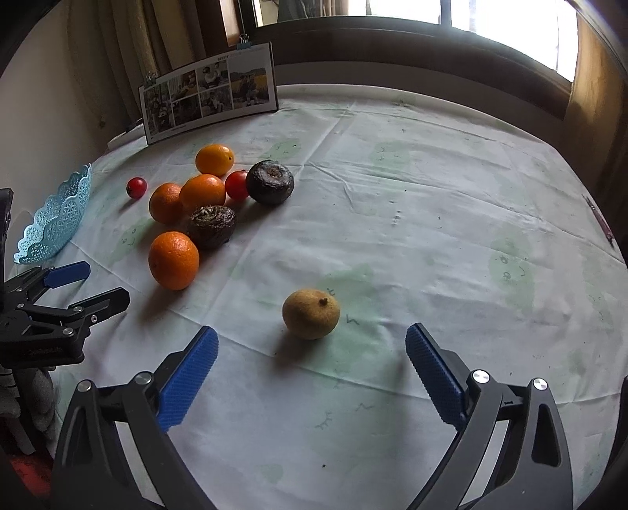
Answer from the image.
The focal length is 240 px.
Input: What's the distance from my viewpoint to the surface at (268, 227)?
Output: 17.9 cm
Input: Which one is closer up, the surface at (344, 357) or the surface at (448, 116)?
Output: the surface at (344, 357)
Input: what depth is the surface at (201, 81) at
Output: 32.5 cm
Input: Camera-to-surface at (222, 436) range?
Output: 9.2 cm
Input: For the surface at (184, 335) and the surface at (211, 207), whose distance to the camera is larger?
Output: the surface at (211, 207)
